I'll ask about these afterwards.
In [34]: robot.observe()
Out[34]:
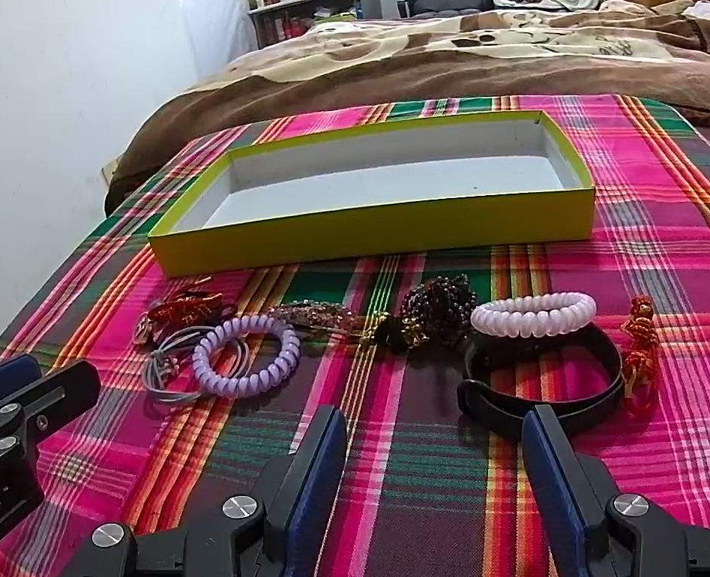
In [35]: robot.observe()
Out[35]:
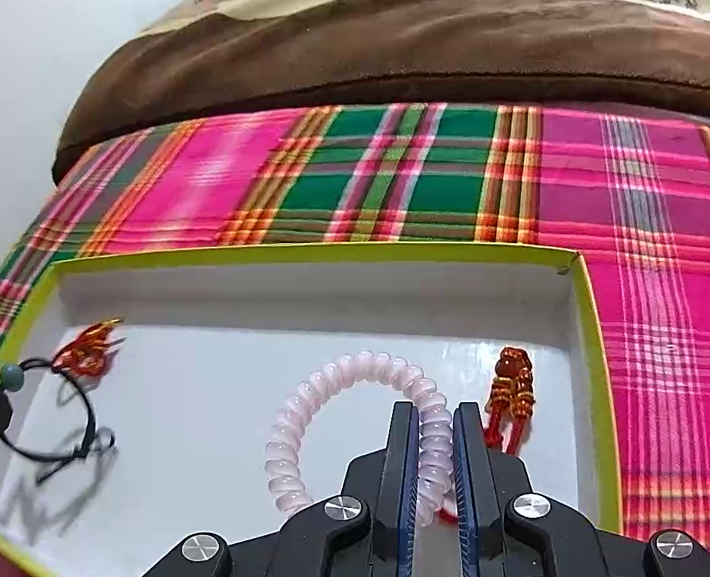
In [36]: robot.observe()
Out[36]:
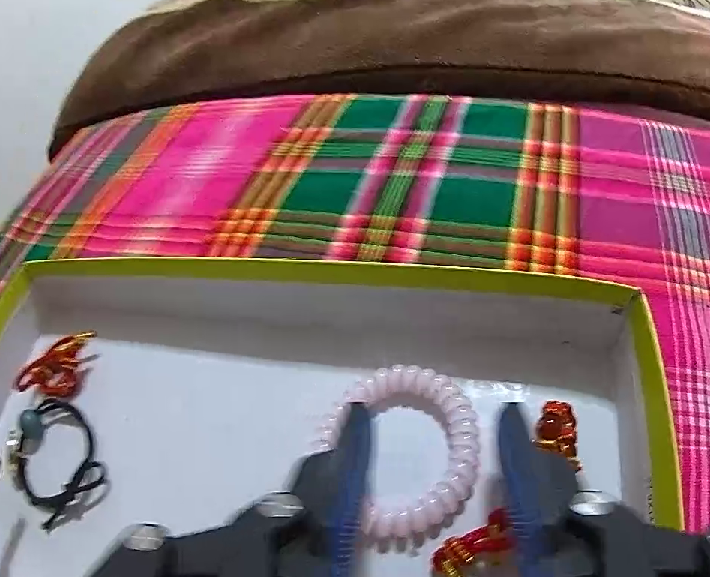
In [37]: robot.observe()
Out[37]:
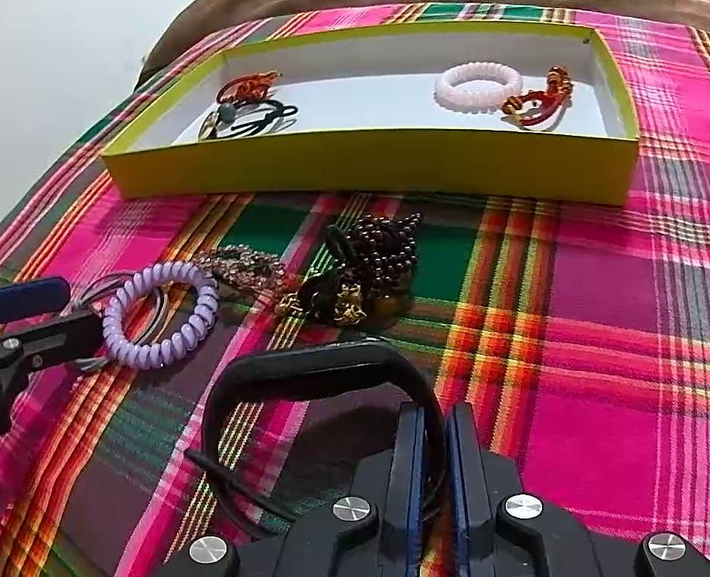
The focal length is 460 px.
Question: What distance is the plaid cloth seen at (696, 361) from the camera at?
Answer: about 4.6 inches

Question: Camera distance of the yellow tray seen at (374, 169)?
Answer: about 7.7 inches

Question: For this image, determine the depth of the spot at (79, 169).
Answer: about 12.6 inches

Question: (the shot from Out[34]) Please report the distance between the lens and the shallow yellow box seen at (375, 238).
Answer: about 10.3 inches

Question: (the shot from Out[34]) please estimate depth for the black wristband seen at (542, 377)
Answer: about 6.9 inches

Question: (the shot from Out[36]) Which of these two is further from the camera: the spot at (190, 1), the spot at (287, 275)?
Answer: the spot at (190, 1)

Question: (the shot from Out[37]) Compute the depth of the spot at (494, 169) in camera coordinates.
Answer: about 6.9 inches

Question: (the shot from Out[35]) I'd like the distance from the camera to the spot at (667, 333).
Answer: about 6.3 inches

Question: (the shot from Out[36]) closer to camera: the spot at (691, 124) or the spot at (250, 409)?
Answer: the spot at (250, 409)

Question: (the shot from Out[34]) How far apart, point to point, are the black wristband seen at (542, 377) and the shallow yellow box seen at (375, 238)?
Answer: about 4.9 inches

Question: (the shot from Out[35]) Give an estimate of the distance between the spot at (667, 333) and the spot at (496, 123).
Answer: about 7.0 inches

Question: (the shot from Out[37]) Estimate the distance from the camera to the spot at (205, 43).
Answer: about 18.4 inches

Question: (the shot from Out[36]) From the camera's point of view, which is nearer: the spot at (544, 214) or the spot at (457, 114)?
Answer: the spot at (544, 214)

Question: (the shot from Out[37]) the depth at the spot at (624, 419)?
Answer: about 4.5 inches

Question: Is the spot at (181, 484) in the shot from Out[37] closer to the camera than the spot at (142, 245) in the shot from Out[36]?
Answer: yes

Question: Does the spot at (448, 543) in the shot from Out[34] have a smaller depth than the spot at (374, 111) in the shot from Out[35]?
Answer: yes

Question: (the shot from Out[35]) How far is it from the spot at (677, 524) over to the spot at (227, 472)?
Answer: about 6.5 inches

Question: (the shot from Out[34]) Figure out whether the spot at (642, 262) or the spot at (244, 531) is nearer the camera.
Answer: the spot at (244, 531)

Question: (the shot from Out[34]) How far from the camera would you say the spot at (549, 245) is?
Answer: about 9.6 inches

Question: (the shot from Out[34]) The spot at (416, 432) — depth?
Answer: about 6.7 inches

